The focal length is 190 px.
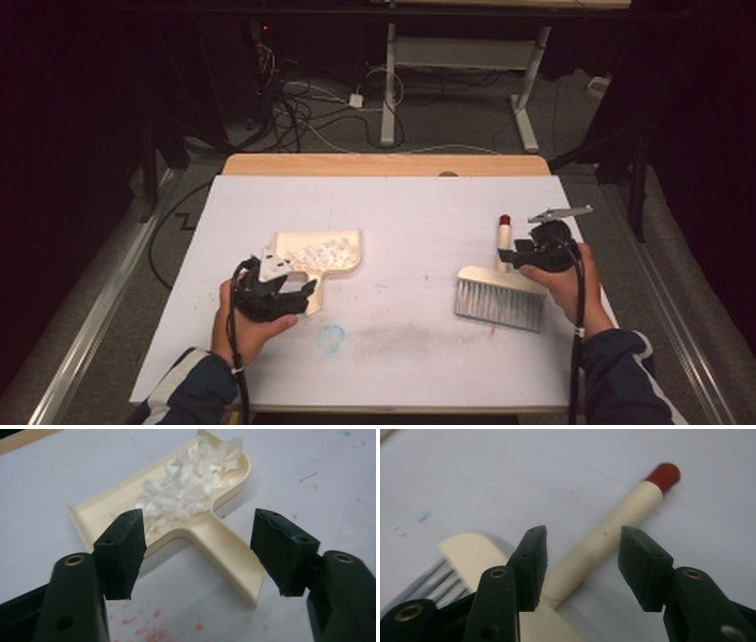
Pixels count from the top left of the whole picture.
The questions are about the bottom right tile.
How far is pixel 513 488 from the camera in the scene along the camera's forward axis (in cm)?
18.5

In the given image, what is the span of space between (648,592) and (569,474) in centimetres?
14.2

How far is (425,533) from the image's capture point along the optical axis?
0.559 ft

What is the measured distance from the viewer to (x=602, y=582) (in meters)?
0.14

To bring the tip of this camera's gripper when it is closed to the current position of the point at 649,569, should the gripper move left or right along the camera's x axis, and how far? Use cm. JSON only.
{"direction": "right", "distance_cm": 2.3}

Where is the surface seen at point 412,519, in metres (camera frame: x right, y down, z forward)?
(-0.144, -0.016, 0.178)

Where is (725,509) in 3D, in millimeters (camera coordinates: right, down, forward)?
(132, -22, 159)

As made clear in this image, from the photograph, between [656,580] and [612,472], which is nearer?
[656,580]

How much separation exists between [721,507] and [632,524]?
7.9cm

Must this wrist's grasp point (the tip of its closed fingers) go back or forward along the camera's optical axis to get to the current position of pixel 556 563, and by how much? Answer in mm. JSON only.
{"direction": "forward", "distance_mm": 38}

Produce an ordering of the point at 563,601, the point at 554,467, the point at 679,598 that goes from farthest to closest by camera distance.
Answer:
the point at 554,467 → the point at 563,601 → the point at 679,598

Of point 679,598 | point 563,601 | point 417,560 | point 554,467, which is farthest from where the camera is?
point 554,467

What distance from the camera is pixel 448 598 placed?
14.3 centimetres

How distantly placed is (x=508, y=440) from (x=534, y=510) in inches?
3.96

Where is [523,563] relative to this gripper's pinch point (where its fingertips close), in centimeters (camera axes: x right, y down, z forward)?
(-2.6, 0.2, -3.8)

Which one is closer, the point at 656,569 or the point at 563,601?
the point at 656,569

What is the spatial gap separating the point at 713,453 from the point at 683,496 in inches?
2.50

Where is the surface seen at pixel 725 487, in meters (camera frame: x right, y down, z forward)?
(0.139, -0.042, 0.168)

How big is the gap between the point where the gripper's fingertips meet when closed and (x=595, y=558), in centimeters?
3.4

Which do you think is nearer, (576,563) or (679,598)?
(679,598)

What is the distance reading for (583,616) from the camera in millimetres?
133

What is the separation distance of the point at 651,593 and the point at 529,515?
124 millimetres

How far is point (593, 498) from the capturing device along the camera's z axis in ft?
0.57

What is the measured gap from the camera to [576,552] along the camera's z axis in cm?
14.6

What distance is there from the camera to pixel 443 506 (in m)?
0.18

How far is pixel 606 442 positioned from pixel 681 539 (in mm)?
123

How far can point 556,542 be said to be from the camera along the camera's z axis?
15.8 centimetres
